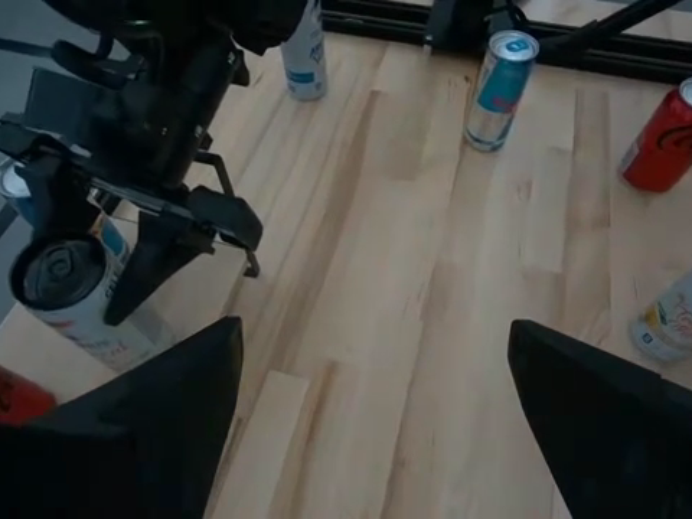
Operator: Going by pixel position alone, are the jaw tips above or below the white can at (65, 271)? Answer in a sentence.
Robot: The jaw tips appear below the white can at (65, 271) in the photo.
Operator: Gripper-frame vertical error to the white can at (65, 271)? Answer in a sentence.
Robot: Move 1.9 inches down.
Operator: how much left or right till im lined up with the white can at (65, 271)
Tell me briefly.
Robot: Close to 7.3 inches left.
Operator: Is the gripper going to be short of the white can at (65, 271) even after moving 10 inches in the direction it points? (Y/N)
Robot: N
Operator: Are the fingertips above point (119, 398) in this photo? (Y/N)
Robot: Y.
